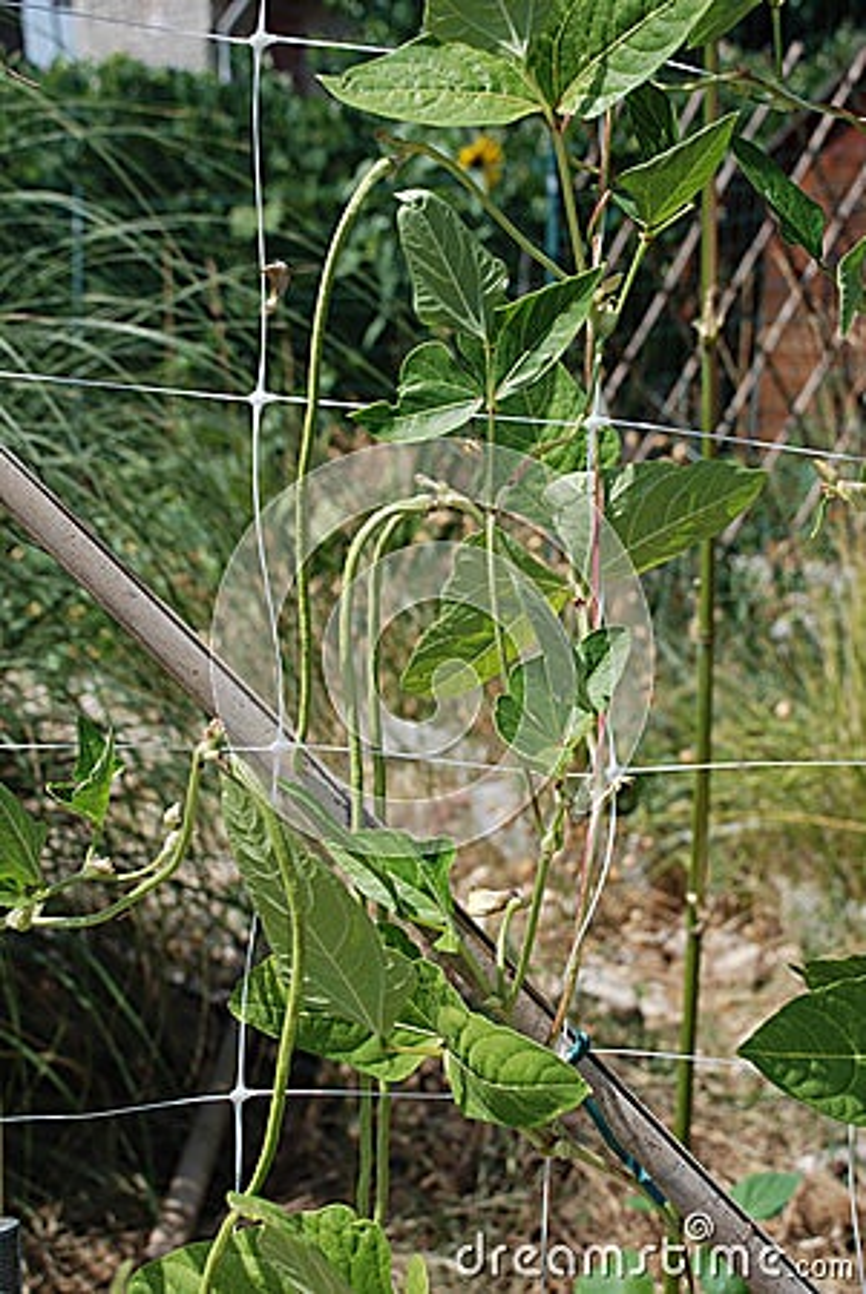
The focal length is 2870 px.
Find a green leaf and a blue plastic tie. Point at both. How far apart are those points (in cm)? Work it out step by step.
Green leaf: at (326, 921), depth ≈ 112.9 cm
Blue plastic tie: at (605, 1128), depth ≈ 122.9 cm
Offset across the image ≈ 15.2 cm
Depth offset = 122.9 - 112.9 = 10.0 cm
Distance = √(offset across the image² + depth offset²) = √(15.2² + 10.0²) = 18.2 cm
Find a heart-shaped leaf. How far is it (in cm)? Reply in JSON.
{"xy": [438, 87], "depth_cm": 119.6}
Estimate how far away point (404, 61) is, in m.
1.192
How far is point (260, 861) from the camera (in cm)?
112.9
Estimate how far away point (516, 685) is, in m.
1.185
